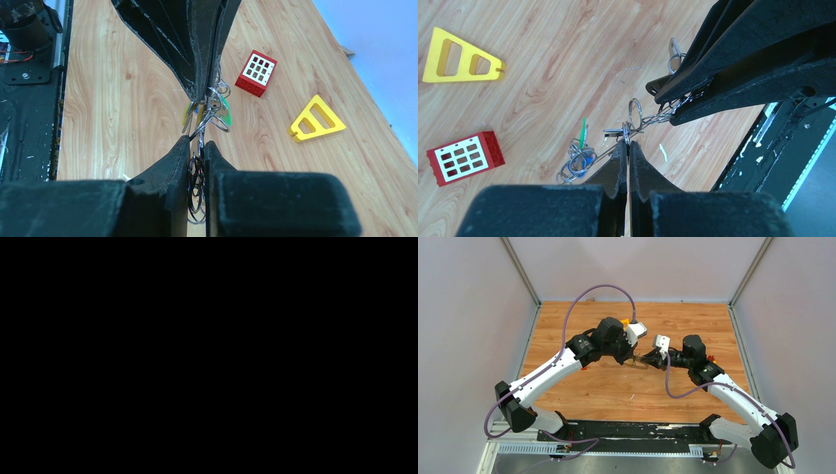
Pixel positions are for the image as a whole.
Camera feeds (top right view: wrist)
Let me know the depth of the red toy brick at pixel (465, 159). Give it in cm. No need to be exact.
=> 35 centimetres
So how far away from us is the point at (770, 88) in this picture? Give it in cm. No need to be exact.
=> 10 centimetres
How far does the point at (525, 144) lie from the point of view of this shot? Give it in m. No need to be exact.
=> 0.38 metres
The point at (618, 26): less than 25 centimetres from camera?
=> no
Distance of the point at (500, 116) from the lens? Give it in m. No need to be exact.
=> 0.38 metres
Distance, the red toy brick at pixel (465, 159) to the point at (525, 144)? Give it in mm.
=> 91 millimetres
